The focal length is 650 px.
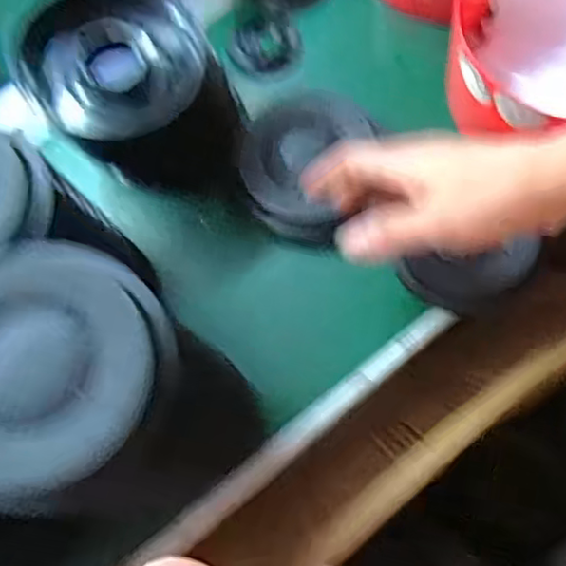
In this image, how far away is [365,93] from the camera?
55.5 cm

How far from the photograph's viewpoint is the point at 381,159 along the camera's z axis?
369mm

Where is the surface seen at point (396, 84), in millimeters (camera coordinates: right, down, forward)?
(100, -167, 548)

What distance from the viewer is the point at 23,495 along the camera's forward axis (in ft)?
1.017

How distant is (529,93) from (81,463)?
0.405 metres

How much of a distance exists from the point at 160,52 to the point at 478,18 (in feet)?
0.838

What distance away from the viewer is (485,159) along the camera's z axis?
1.078ft

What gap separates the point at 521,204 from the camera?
0.312 metres

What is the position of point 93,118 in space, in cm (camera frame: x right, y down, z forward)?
(-12.3, -11.1, 48.8)

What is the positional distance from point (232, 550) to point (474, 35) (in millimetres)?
479

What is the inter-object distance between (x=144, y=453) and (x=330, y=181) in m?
0.245

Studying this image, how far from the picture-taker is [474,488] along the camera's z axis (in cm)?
61.5

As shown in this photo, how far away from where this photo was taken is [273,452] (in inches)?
19.31

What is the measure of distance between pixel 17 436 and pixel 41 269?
3.17 inches

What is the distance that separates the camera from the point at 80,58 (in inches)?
19.04

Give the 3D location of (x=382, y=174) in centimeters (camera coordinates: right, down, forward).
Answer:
(5.9, -6.1, 36.6)

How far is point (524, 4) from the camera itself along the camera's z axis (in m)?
0.525
